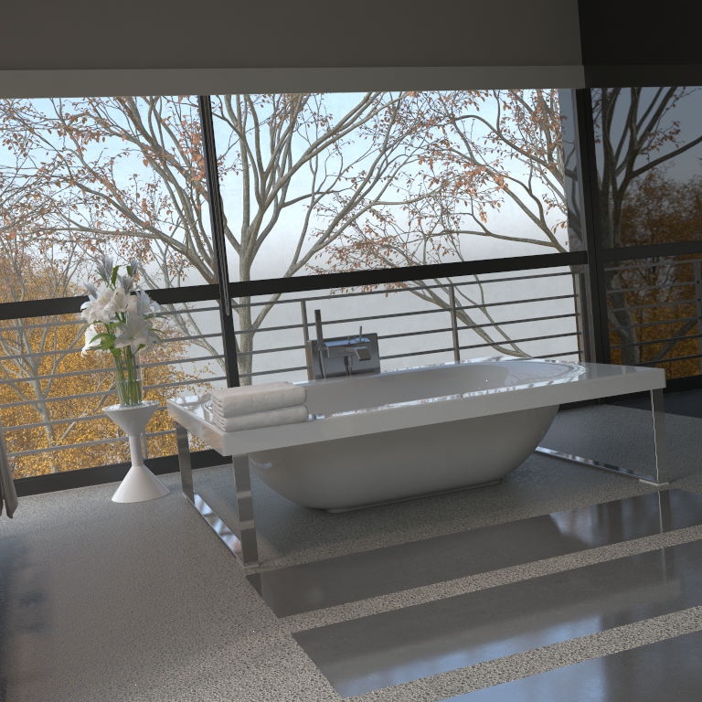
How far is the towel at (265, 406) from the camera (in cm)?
307.1
